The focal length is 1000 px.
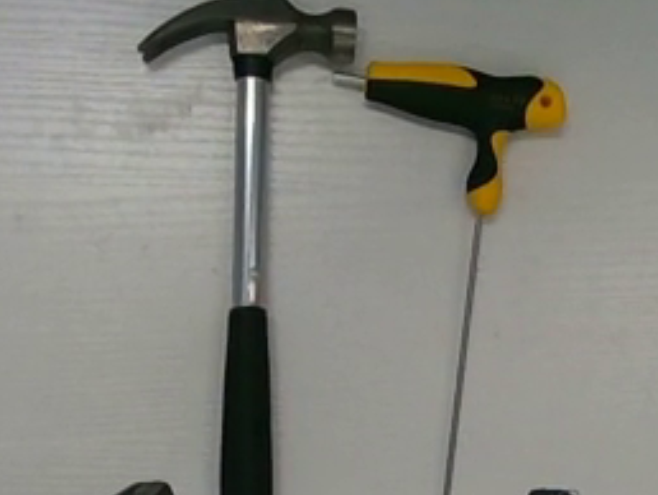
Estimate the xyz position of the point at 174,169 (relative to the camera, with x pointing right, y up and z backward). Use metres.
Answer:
(-0.058, 0.028, -0.392)

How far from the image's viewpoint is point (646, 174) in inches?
15.73

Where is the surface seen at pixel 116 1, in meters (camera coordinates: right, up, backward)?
(-0.080, 0.092, -0.399)

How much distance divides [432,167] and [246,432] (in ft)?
0.412

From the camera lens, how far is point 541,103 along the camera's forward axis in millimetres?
388

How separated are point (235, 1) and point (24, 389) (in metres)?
0.165

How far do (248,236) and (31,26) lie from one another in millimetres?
113

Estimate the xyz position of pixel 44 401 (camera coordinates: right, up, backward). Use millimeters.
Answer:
(-108, -59, -379)

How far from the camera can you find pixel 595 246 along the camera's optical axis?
0.395 meters

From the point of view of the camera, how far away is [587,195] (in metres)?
0.398

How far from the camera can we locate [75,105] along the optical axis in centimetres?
39.3

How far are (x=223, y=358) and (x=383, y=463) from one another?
0.074 metres

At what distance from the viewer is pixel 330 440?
1.252ft

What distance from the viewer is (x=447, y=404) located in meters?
0.385

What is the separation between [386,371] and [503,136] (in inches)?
3.97

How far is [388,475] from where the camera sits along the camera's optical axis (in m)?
0.381

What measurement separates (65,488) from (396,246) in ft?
0.516

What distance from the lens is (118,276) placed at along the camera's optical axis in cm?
38.6
